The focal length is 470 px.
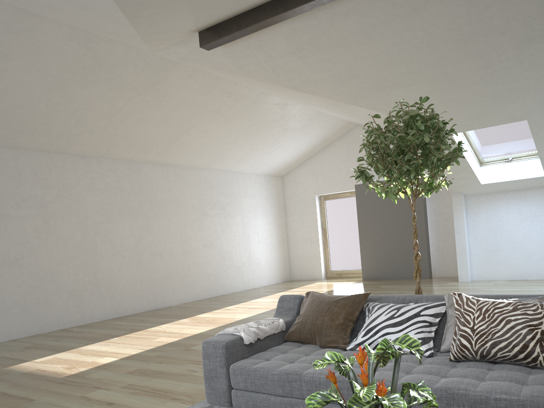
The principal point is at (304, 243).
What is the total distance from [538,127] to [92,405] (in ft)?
21.4

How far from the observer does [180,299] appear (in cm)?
937

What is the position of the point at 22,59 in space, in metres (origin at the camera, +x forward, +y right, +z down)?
(5.45, -3.26, -2.12)

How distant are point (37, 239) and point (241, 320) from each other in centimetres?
335

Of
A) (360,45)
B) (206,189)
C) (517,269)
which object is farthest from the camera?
(206,189)

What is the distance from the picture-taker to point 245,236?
11.1 metres

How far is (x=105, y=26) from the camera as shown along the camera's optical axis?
4690 millimetres

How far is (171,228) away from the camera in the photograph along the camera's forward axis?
30.4 ft

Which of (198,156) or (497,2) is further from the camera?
(198,156)

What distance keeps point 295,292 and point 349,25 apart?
5.55m

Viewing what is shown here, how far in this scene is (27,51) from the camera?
537 centimetres

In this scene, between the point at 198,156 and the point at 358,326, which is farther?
the point at 198,156

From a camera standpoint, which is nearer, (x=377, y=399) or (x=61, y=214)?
(x=377, y=399)

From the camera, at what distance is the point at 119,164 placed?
838cm

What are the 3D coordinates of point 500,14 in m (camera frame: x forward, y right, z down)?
(4.90, 2.03, -2.37)

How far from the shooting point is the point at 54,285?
7.29m

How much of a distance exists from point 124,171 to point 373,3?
5426 millimetres

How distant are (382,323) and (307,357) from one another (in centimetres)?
48

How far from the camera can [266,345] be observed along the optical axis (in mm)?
3077

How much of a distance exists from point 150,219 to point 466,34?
245 inches

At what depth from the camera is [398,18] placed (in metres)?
5.12

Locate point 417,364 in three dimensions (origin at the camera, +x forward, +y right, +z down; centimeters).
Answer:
(247, 59, 64)

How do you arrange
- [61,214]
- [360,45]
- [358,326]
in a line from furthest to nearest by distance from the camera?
[61,214], [360,45], [358,326]
